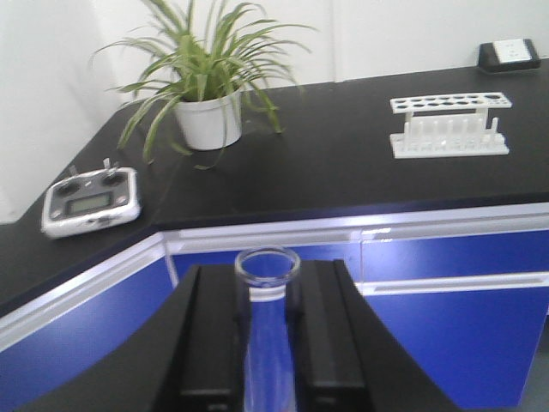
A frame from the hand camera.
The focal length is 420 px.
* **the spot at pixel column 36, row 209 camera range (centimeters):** 87
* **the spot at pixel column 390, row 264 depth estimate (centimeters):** 85
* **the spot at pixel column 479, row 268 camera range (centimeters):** 84
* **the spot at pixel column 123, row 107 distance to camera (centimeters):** 138
